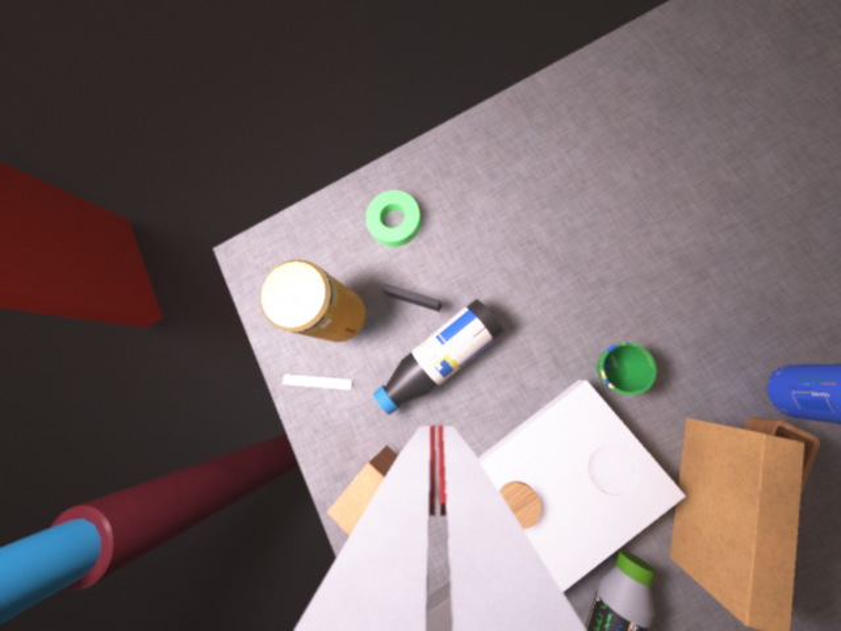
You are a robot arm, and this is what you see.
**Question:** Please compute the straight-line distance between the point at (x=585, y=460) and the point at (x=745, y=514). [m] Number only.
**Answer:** 0.117

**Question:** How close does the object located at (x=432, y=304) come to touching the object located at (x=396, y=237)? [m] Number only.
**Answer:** 0.055

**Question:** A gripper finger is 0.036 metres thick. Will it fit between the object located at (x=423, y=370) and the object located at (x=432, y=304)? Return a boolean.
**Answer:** False

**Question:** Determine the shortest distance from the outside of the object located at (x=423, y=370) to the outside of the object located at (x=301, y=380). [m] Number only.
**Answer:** 0.035

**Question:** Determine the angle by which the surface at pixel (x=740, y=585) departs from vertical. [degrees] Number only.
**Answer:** 0

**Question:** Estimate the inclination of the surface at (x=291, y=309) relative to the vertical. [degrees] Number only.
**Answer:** 90

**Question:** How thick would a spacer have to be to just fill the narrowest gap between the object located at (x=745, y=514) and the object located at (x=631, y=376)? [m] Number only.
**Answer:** 0.060

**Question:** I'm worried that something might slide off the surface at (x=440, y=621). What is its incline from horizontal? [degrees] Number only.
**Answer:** 0

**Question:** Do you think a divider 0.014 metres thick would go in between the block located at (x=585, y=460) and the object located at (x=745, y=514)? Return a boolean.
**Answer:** False

